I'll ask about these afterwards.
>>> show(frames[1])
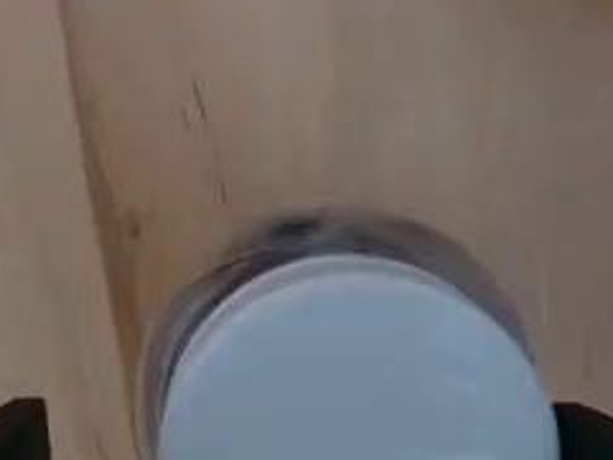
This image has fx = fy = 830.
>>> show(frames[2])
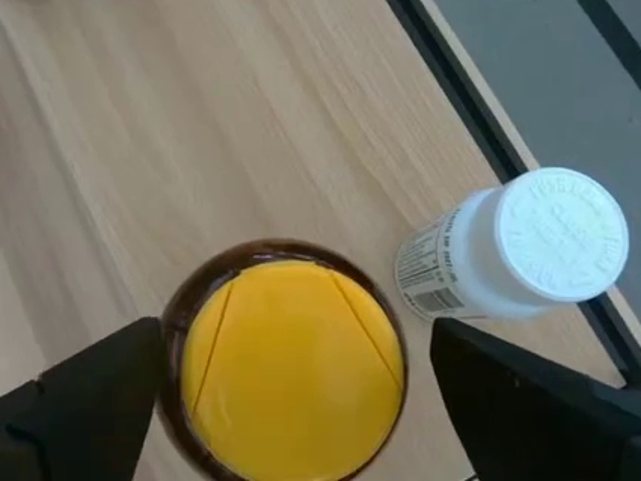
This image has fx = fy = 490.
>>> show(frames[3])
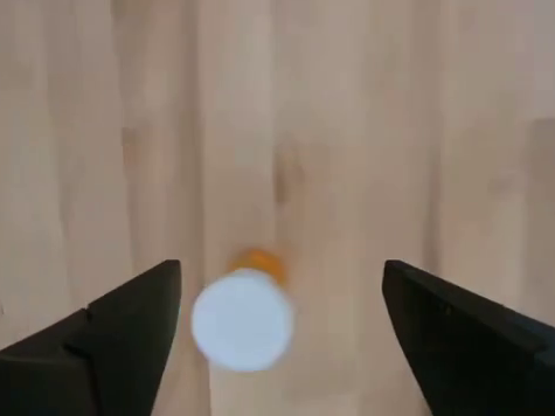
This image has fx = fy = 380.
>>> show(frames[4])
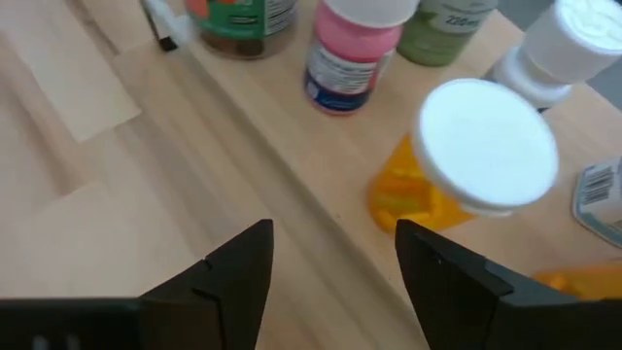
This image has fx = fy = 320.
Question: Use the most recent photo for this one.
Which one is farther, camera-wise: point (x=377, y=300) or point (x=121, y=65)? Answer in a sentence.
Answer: Of point (x=377, y=300) and point (x=121, y=65), the one sitting further away is point (x=121, y=65).

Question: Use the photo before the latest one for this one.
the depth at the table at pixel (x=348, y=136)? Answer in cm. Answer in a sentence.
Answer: In camera coordinates, the table at pixel (x=348, y=136) has a depth of 21.7 centimeters.

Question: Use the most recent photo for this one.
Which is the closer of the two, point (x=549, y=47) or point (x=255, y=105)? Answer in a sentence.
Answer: Point (x=549, y=47) and point (x=255, y=105) differ in depth, and the closer of them is point (x=549, y=47).

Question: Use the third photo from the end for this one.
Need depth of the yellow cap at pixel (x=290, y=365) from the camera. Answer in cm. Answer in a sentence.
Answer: The distance from the camera to the yellow cap at pixel (x=290, y=365) comes out to 9.4 centimeters.

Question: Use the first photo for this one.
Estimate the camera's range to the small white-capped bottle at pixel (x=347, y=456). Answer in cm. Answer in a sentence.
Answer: The distance between the lens and the small white-capped bottle at pixel (x=347, y=456) is 9.7 centimeters.

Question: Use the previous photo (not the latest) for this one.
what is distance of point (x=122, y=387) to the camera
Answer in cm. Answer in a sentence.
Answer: The z-distance from the camera to point (x=122, y=387) is 6.7 centimeters.

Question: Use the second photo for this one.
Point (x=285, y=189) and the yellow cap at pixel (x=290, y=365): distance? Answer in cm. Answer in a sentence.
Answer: The straight-line distance between point (x=285, y=189) and the yellow cap at pixel (x=290, y=365) is 16.1 centimeters.

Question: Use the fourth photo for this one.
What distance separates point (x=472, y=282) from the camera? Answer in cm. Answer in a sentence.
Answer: The photo places point (x=472, y=282) at a depth of 6.5 centimeters.

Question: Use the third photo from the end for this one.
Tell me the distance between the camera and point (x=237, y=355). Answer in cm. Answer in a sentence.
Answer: The z-distance from the camera to point (x=237, y=355) is 9.3 centimeters.

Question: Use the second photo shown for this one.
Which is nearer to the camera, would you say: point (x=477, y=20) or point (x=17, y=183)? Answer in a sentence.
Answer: Between point (x=477, y=20) and point (x=17, y=183), the one closer to the camera is point (x=17, y=183).

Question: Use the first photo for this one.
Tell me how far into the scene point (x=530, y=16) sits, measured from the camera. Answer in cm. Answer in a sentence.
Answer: Seen from the camera, point (x=530, y=16) lies at a depth of 22.2 centimeters.

